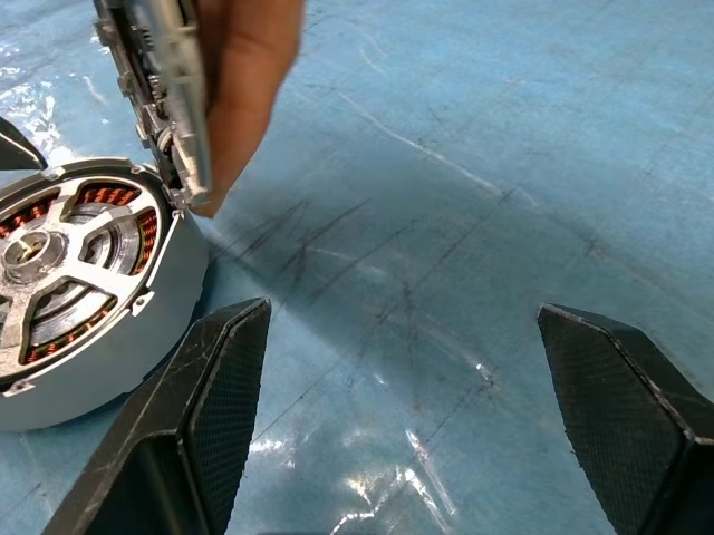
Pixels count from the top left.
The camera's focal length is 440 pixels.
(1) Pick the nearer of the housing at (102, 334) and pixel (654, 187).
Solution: The housing at (102, 334) is closer to the camera.
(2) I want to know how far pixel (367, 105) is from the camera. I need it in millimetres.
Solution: The camera is 218 mm from pixel (367, 105).
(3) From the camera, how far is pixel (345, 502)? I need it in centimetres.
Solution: Pixel (345, 502) sits about 11.4 cm away.
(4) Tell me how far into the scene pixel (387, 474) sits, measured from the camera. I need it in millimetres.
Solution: Close to 117 mm.
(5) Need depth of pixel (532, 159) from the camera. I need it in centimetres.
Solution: Roughly 17.9 cm.
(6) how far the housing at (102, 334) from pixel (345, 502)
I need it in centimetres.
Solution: Roughly 8.0 cm in a straight line.
